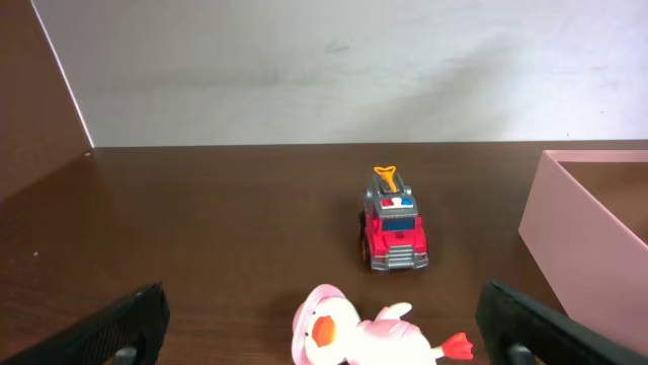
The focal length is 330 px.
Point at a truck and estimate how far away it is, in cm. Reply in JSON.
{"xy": [392, 234], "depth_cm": 32.6}
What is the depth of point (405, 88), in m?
0.571
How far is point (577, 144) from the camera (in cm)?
57.0
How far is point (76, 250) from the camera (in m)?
0.394
